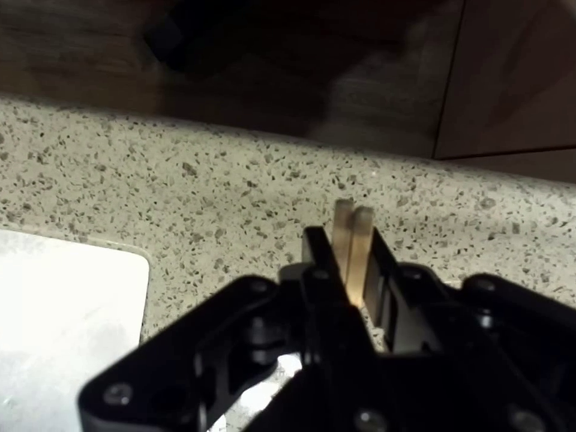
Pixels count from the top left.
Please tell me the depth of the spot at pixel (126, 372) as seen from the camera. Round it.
approx. 0.09m
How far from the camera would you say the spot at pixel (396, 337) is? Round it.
approx. 0.13m
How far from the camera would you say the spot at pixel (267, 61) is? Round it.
approx. 1.08m
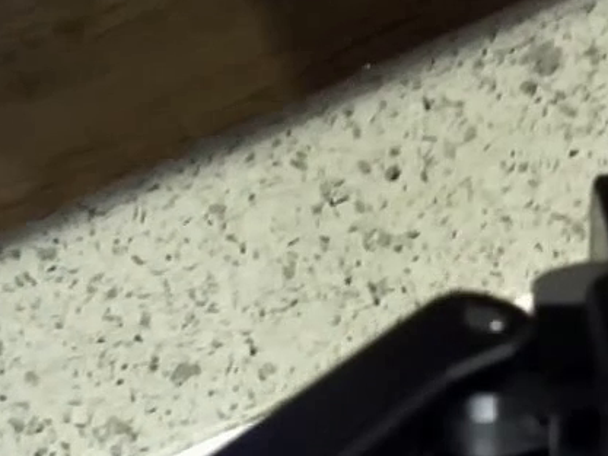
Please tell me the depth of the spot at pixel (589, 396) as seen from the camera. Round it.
approx. 0.12m
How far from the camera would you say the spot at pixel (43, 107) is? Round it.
approx. 1.22m
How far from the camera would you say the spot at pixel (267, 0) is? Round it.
approx. 1.17m
